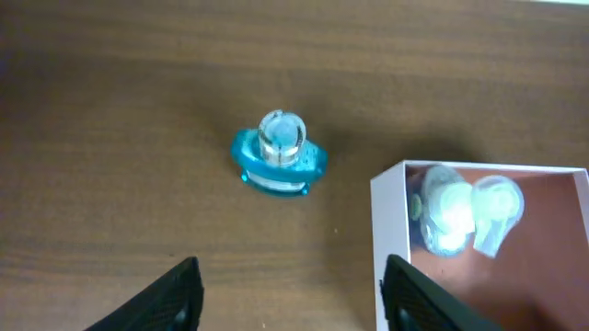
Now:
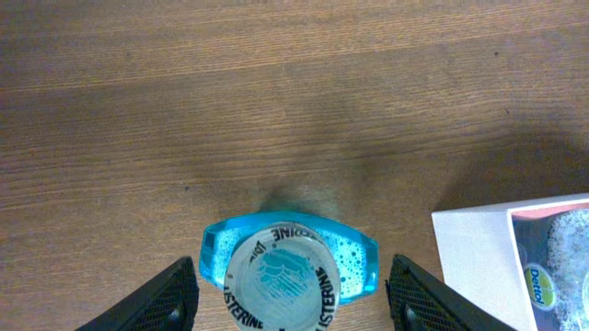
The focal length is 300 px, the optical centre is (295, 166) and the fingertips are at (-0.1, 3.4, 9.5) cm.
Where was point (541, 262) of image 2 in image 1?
[417, 192]
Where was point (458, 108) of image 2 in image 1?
[399, 117]
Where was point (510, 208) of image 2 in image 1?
[405, 161]
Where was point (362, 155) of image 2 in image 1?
[330, 136]
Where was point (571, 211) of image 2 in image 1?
[436, 164]
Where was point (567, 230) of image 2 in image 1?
[431, 174]
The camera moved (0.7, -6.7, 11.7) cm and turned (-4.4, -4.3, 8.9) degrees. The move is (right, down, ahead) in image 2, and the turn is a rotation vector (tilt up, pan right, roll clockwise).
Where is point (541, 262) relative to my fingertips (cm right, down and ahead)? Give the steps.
Match in image 1: (417, 192)
Lens distortion: small
Corrected for the turn = (417, 192) rotated by (4.4, 4.3, -8.9) degrees = (445, 148)
Shift in y = 148 - 262 = -114 px
Pixels from centre = 148 - 166 = -18 px
Depth = (focal length * move down - pixels from centre * move ahead) / shift = (300 * (-6.7) - (-18) * 11.7) / (-114) = (-2010 - (-210.6)) / (-114) = -1799.4 / (-114) = 15.8 cm
Right of the camera ~ 13.2 cm
Down from the camera ~ 5.1 cm
From the fingertips = (right, down, depth) - fingertips = (13.2, 5.1, 15.8) - (-0.1, 3.4, 9.5) = (13.3, 1.7, 6.3) cm
Would the fingertips close on that exact spot? no
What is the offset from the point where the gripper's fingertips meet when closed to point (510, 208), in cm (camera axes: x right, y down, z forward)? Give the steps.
Match in image 1: (405, 161)
Lens distortion: small
Corrected for the turn = (405, 161) rotated by (4.4, 4.3, -8.9) degrees = (428, 118)
Shift in y = 118 - 208 = -90 px
Pixels from centre = 118 - 166 = -48 px
Depth = (focal length * move down - pixels from centre * move ahead) / shift = (300 * (-6.7) - (-48) * 11.7) / (-90) = (-2010 - (-561.6)) / (-90) = -1448.4 / (-90) = 16.1 cm
Right of the camera ~ 11.7 cm
Down from the camera ~ 2.3 cm
From the fingertips = (right, down, depth) - fingertips = (11.7, 2.3, 16.1) - (-0.1, 3.4, 9.5) = (11.8, -1.1, 6.6) cm
Would the fingertips close on that exact spot? no
